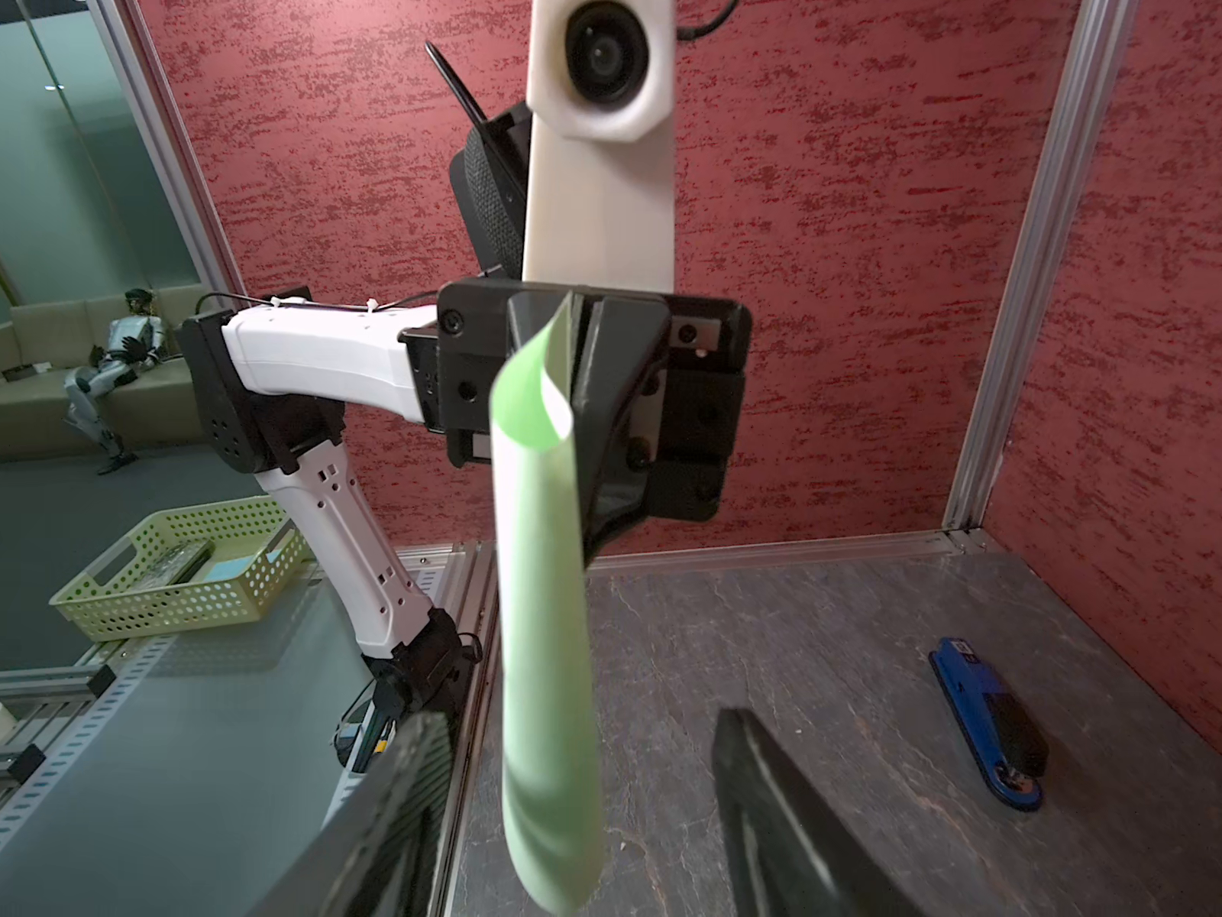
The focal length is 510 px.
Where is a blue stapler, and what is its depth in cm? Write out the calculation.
Position in the image: (1007, 743)
Edges: (965, 736), (1021, 707)
Apparent size = √((1021 - 965)² + (736 - 707)²) = 63 px
Real size ≈ 5.7 cm
Distance from the camera = focal length · real size / apparent size = 510 · 5.7 / 63 = 46.1 cm
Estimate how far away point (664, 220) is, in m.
0.152
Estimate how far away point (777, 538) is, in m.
0.843
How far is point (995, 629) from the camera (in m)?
0.611
